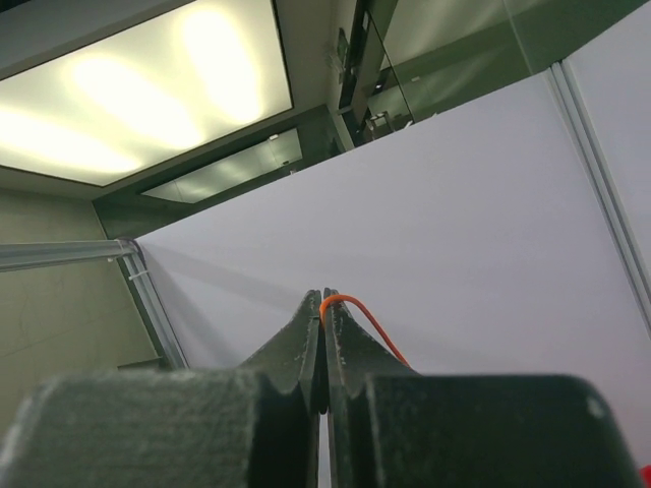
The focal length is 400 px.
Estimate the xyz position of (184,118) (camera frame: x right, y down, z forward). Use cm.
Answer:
(-119.5, -110.2, 331.9)

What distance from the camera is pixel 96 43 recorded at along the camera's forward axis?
80.33 inches

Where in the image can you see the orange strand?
(373, 320)

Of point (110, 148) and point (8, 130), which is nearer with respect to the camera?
point (8, 130)

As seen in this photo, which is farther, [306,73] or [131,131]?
[306,73]

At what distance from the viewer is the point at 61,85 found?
89.68 inches

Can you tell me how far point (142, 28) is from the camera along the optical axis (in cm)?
207.9

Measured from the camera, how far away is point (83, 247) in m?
0.693

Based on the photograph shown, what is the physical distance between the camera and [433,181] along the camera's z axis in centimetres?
89.3

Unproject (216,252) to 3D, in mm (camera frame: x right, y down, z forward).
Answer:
(-247, 7, 886)

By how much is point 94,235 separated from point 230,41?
2.908 m

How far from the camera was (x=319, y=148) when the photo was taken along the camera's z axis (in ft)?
14.924

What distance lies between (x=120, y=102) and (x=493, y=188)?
2.664 meters

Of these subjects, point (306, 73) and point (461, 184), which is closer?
point (461, 184)

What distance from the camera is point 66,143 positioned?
9.684 ft

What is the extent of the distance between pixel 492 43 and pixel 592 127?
158.7 cm

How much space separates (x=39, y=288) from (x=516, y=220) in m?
3.484

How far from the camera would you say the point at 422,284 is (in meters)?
0.899
